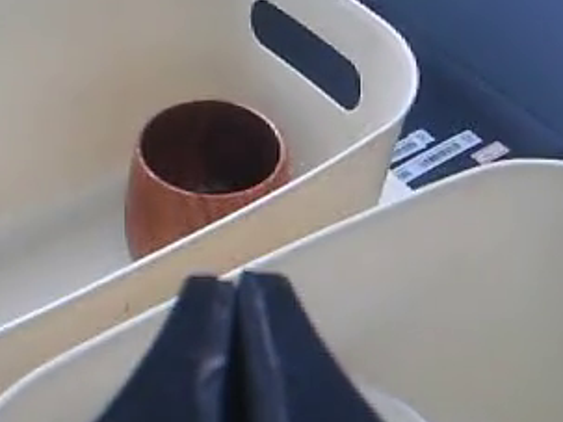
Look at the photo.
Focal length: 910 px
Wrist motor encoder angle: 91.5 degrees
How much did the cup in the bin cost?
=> I can't tell the cup's price from the photo.
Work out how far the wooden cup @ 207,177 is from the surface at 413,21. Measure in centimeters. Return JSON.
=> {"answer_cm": 65.6}
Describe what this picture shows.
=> A reddish-brown wooden cup sits in a cream-coloured bin behind a second similar bin, with dark gripper fingers at the bottom and white barcode labels on a dark surface at the upper right.
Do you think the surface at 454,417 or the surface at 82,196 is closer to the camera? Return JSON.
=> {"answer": "surface at 454,417"}
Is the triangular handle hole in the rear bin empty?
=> The handle hole isn't triangular; it is a long slot with rounded ends.
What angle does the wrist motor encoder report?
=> The wrist motor encoder reports 91.5 degrees.
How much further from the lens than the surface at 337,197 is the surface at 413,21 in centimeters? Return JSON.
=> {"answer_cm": 71.0}
